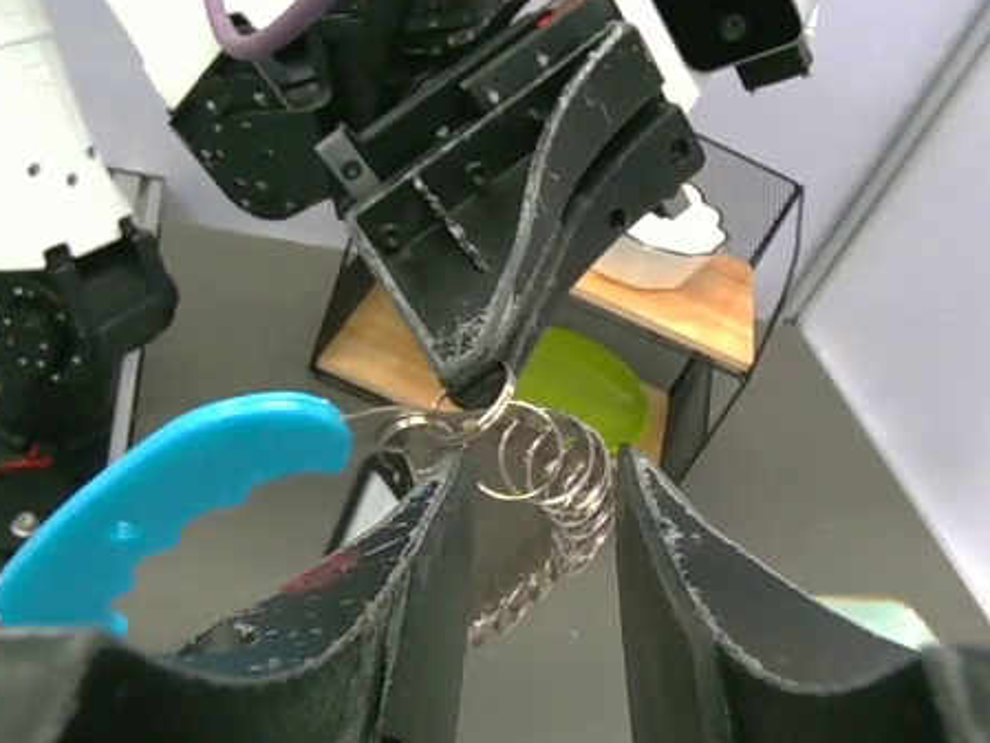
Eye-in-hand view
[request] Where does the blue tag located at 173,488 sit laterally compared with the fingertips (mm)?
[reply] 77 left
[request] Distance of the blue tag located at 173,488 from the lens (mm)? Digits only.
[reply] 175
